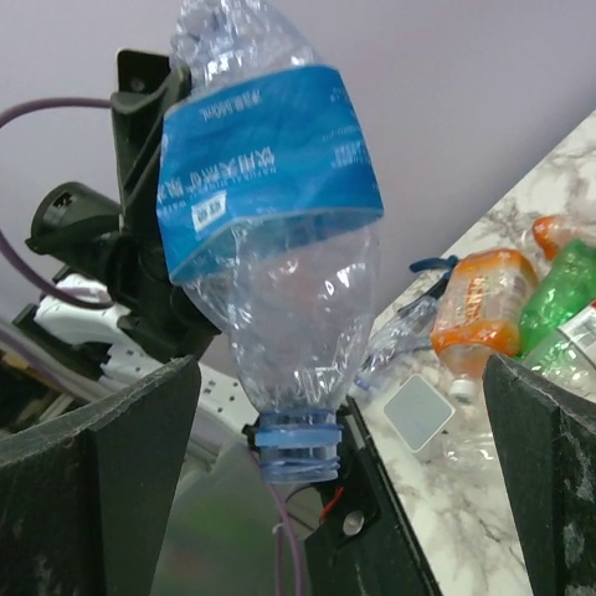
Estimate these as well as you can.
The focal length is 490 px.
Prompt: In a mirror-image copy of the picture, is the green bottle at column 582, row 270 farther right than the orange bottle at column 492, row 284?
Response: no

Prompt: For a narrow frame that holds only half the photo, left or right, which half should go in so the orange bottle at column 492, row 284 is included?
Response: right

